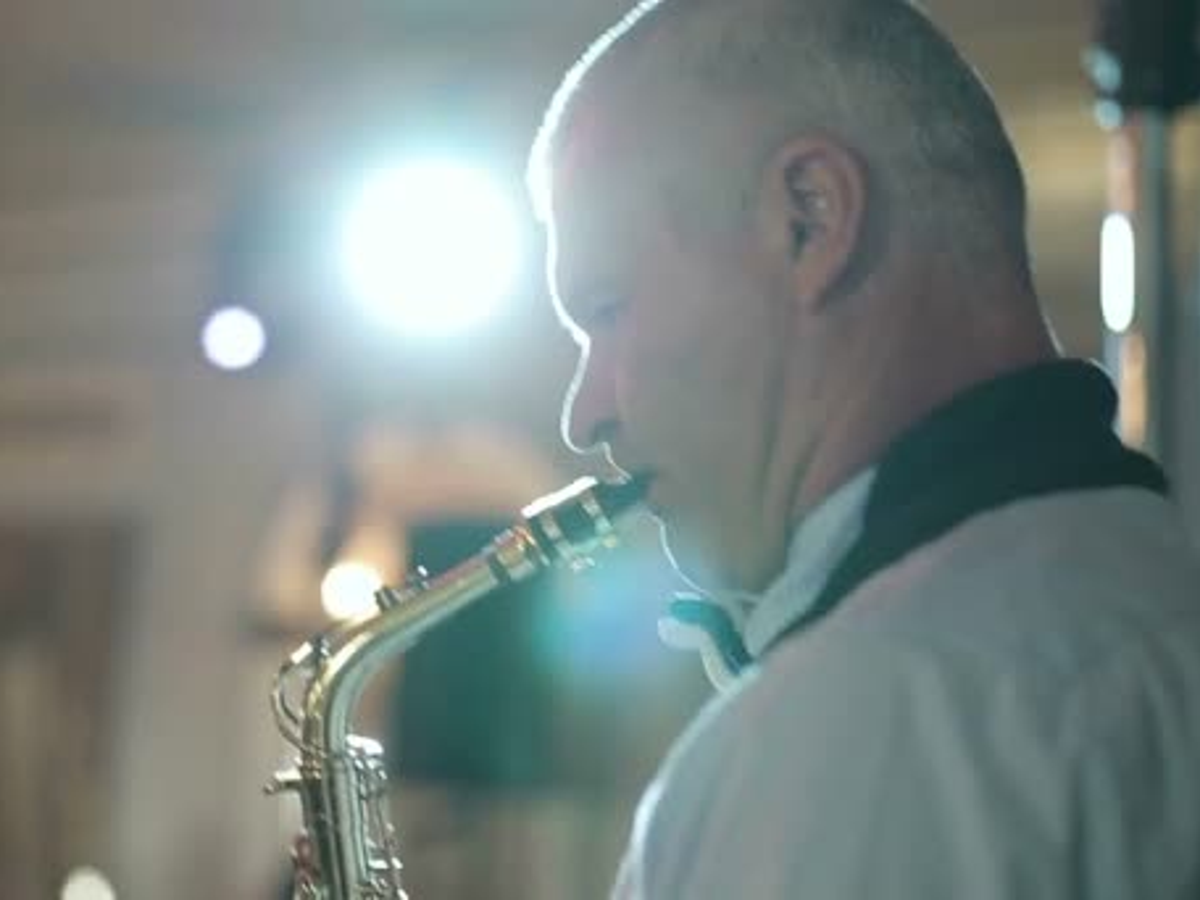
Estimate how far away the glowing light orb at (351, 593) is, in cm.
594.9
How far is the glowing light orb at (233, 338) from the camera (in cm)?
521.5
